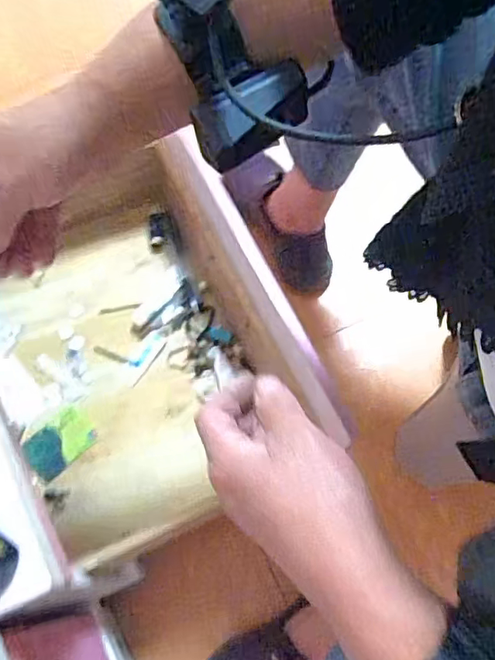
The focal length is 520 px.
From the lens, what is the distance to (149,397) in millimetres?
628

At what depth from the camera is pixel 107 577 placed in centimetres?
51.8

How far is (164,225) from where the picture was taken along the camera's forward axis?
0.732 metres

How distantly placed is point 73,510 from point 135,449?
0.095m

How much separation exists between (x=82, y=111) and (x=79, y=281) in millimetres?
382

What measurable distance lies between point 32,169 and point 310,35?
0.181m

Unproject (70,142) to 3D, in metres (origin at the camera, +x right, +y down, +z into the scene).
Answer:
(-0.099, -0.096, 0.340)

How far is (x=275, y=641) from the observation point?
535 mm

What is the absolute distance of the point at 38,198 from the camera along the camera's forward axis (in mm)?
356

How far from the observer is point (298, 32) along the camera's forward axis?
0.357 m

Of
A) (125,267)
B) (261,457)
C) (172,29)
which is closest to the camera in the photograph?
(261,457)

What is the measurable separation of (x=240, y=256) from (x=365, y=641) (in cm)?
44.3

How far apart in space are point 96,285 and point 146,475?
25.0 cm

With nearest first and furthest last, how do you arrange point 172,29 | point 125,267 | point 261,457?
point 261,457, point 172,29, point 125,267

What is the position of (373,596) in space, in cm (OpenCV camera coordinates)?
(4.9, 10.6, 18.3)

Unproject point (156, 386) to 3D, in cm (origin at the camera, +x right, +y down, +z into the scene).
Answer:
(-10.8, 7.9, 63.6)

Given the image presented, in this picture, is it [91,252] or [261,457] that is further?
[91,252]

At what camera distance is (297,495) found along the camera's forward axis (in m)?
0.212

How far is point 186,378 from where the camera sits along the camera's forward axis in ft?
2.104

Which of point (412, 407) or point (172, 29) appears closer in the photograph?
point (172, 29)

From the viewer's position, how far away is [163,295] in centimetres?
69.1

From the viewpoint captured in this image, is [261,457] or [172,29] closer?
[261,457]

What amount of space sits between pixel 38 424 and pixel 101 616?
225 mm
